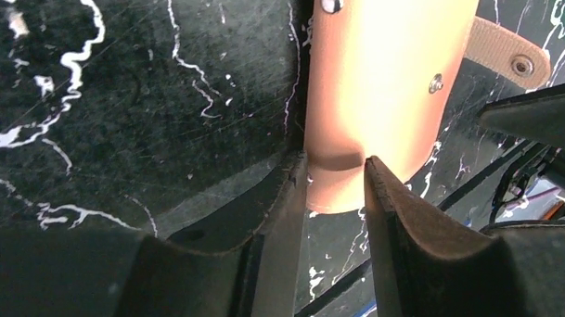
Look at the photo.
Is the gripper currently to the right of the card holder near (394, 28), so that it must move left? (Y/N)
N
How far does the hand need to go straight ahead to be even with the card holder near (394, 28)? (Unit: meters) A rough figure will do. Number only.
0.02
